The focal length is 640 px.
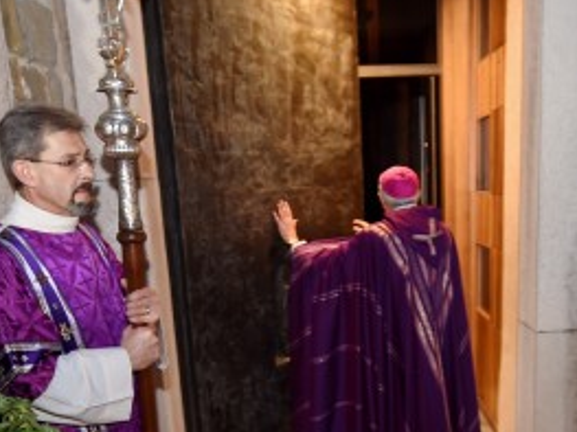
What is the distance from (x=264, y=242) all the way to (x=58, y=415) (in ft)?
5.67

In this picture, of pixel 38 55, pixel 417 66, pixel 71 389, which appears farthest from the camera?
pixel 417 66

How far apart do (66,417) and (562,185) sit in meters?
2.10

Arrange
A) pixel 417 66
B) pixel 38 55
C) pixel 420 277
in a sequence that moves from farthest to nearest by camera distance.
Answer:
pixel 417 66 → pixel 420 277 → pixel 38 55

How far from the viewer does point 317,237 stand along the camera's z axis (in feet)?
12.4

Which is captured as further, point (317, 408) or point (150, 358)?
point (317, 408)

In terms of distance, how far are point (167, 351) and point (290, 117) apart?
4.90ft

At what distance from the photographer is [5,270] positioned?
1899 millimetres

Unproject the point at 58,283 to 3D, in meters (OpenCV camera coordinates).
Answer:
(-0.64, 0.22, 1.97)

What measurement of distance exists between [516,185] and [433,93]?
2429 mm

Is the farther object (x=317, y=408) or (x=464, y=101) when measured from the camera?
(x=464, y=101)

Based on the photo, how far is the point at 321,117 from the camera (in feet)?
12.5

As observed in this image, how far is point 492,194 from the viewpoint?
13.8 feet

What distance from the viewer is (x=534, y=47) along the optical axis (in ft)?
8.96

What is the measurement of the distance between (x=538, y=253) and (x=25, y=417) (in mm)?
2075

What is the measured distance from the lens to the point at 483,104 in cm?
447

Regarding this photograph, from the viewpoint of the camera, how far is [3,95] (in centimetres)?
214

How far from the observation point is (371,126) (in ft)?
18.8

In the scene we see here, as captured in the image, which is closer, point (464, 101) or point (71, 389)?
point (71, 389)

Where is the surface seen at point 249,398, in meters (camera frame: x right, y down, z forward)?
(-0.19, 0.98, 3.32)

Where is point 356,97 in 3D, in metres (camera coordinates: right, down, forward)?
(0.46, -0.68, 4.06)

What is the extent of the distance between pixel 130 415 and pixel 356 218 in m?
2.19

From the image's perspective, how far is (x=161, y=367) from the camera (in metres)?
2.53
